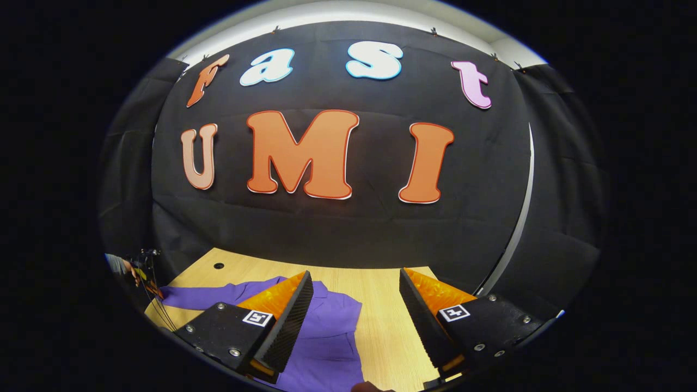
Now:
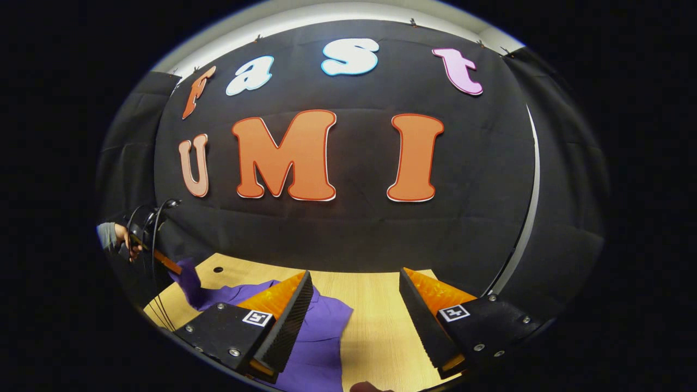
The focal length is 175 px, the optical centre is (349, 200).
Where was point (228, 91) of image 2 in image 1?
[243, 81]
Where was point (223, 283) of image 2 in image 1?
[226, 281]
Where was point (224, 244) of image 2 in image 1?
[225, 239]
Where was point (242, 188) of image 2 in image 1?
[253, 182]
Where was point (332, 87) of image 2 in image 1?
[356, 89]
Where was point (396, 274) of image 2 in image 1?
[397, 274]
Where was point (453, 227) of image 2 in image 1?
[453, 228]
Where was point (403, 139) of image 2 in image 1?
[418, 146]
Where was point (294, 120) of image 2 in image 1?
[316, 118]
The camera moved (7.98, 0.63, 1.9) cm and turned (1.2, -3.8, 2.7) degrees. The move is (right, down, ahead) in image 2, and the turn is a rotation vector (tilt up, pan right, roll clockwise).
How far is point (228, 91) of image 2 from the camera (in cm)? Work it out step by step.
Same point in image 1: (243, 81)
Lens distortion: too large to triangulate
Depth by eye ≈ 40.2 cm
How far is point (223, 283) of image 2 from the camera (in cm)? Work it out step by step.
Same point in image 1: (226, 281)
Lens distortion: too large to triangulate
Depth by eye ≈ 49.8 cm
